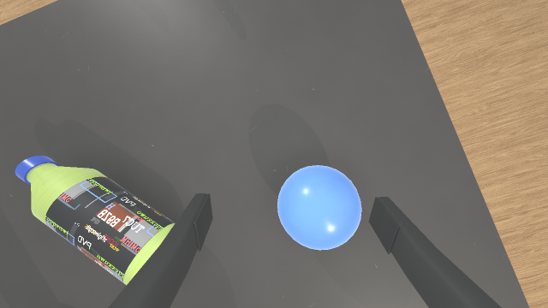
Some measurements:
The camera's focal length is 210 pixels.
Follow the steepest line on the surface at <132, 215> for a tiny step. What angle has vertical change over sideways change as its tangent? approximately 62 deg
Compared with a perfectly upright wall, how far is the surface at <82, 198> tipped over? approximately 50 deg
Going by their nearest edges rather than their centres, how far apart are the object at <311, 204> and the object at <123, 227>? approximately 4 inches
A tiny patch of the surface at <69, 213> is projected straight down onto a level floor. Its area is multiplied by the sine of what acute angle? approximately 78 deg
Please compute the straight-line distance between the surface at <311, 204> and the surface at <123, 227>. approximately 7 inches
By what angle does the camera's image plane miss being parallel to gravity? approximately 83 deg
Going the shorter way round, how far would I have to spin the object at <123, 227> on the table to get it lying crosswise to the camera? approximately 31 deg
